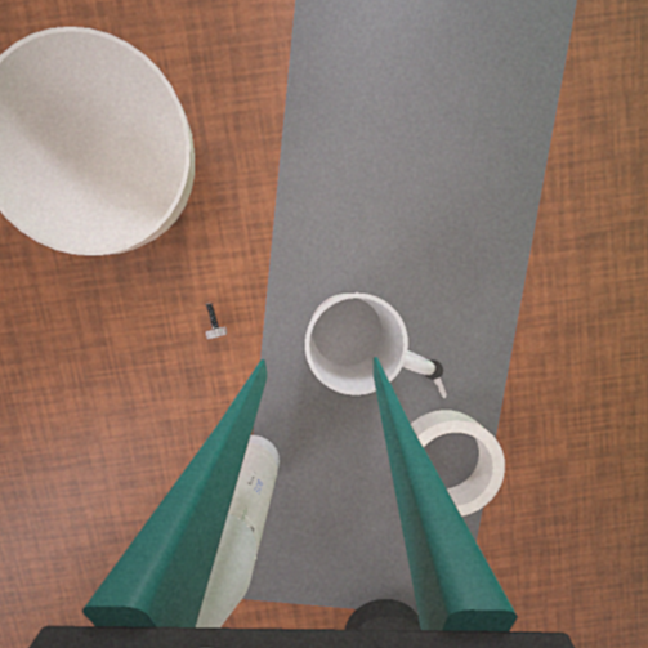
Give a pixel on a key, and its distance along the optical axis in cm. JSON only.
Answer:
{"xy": [437, 376], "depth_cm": 28.0}

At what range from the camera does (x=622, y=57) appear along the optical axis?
0.829ft

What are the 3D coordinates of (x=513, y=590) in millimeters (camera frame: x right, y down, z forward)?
(211, 295, 311)

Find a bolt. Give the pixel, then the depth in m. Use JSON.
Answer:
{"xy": [214, 324], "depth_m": 0.266}

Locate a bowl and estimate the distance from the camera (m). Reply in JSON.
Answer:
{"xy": [83, 142], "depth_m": 0.252}

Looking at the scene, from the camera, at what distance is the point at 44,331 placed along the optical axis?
0.277 m

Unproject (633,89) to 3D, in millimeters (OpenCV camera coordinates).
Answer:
(289, -219, 256)

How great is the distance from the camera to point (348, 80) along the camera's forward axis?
253 millimetres

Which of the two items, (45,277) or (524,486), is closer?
(45,277)

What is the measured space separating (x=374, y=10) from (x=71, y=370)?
44.2 centimetres

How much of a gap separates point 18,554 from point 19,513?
48mm

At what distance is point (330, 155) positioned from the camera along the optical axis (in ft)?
0.854

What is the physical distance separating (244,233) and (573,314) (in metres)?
0.337

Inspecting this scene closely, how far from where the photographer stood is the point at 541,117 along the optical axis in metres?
0.257

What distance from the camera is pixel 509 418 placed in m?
0.290

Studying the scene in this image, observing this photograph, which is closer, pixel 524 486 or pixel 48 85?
pixel 48 85

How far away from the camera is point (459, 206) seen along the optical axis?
0.266 metres

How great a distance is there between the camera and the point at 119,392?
0.933 feet

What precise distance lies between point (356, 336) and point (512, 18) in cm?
32.1

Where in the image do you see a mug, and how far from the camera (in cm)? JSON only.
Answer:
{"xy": [357, 343], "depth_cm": 27.6}
